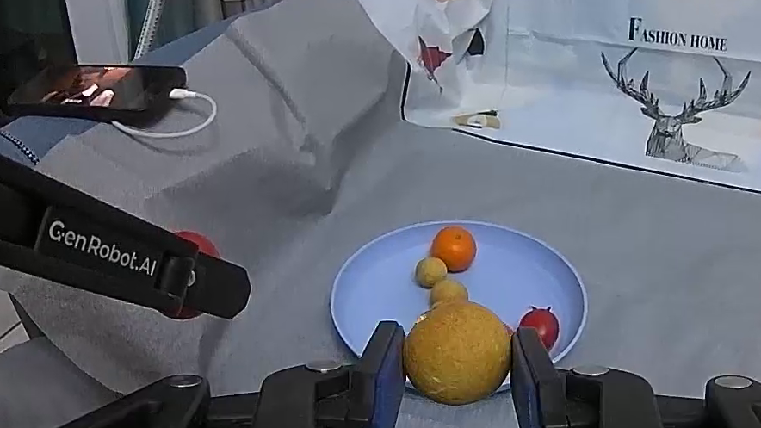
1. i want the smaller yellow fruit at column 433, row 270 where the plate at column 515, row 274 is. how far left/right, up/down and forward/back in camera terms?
right 6.7 centimetres, down 0.5 centimetres, forward 1.2 centimetres
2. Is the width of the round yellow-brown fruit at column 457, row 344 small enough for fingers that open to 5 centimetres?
yes
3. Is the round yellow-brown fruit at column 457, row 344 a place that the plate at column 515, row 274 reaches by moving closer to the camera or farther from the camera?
closer
